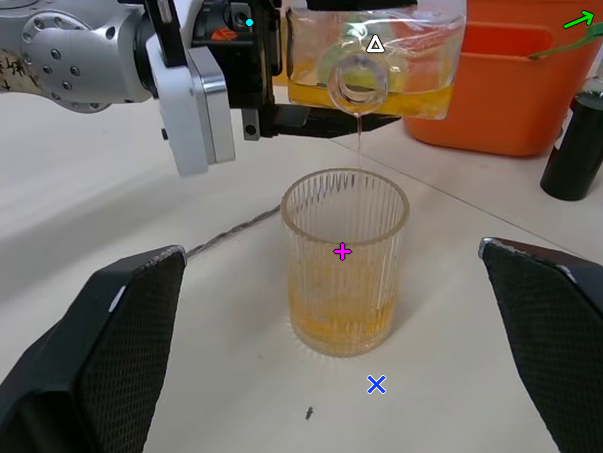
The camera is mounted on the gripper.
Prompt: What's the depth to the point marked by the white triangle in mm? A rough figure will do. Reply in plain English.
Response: Estimated at 210 mm.

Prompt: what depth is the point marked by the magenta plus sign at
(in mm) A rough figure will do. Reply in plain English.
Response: It's 210 mm away.

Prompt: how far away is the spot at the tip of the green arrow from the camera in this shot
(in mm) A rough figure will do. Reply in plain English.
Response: Approximately 328 mm.

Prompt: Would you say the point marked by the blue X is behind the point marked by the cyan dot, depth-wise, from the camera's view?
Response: Yes.

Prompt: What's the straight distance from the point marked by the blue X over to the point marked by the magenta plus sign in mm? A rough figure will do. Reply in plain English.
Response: roughly 92 mm

